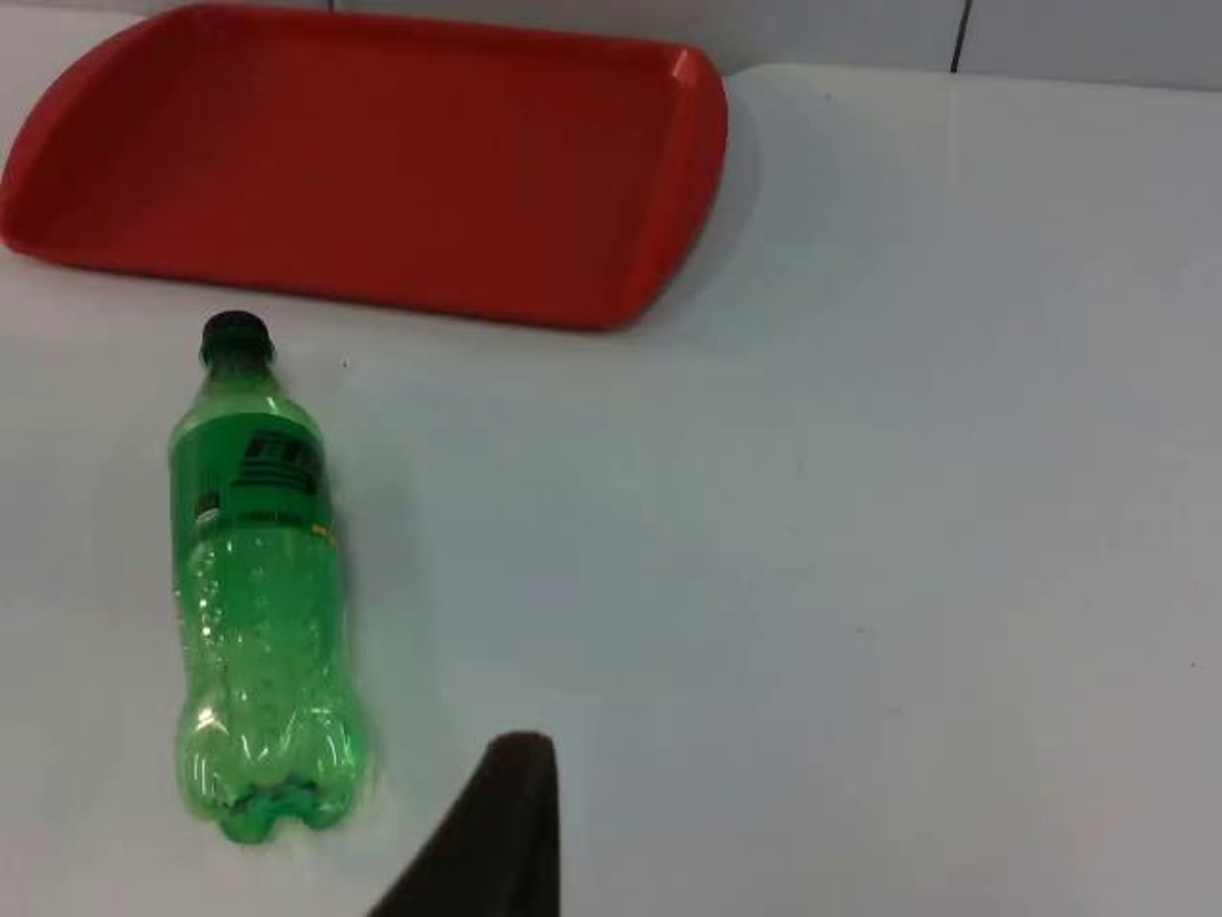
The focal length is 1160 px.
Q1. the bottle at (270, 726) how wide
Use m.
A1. About 0.059 m, judging by the image.

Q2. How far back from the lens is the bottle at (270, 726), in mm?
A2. Roughly 389 mm.

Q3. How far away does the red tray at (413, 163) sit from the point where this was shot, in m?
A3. Around 0.663 m.

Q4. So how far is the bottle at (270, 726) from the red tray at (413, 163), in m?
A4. Roughly 0.381 m.

